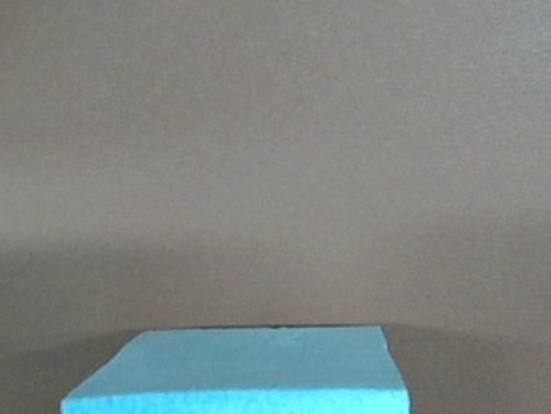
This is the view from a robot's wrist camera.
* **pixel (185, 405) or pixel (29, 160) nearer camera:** Pixel (185, 405)
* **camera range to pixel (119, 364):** 15.3 cm
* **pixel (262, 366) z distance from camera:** 14.4 cm
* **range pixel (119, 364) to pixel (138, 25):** 8.8 cm
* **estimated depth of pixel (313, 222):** 19.0 cm
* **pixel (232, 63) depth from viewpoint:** 18.8 cm
